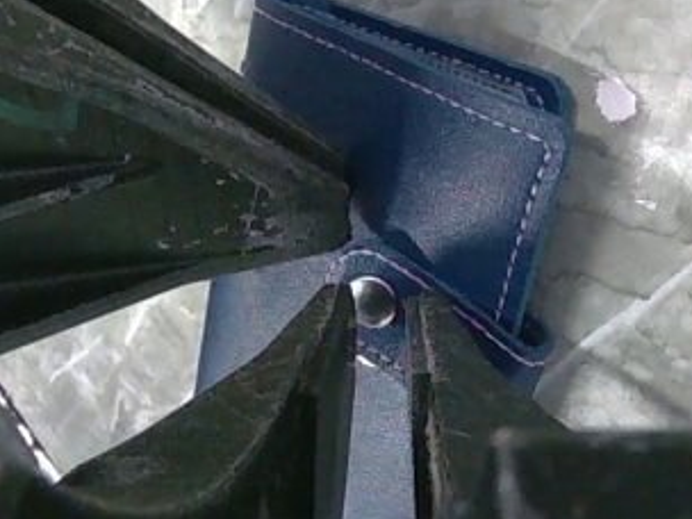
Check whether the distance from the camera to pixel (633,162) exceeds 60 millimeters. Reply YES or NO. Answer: YES.
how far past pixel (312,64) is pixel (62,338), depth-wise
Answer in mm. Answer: 143 millimeters.
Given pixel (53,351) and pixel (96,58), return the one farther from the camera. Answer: Pixel (53,351).
